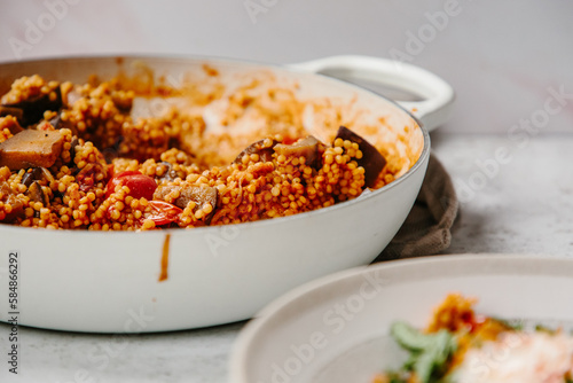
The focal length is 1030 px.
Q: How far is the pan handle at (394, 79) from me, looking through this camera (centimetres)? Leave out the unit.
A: 66.1
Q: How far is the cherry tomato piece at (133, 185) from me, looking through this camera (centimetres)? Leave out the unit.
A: 56.4
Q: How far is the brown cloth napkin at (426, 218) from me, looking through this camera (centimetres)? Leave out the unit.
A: 61.9
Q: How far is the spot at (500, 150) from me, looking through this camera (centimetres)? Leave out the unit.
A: 77.1
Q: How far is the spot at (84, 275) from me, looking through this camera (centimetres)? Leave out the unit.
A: 46.6
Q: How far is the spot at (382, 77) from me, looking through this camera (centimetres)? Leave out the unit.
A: 66.9
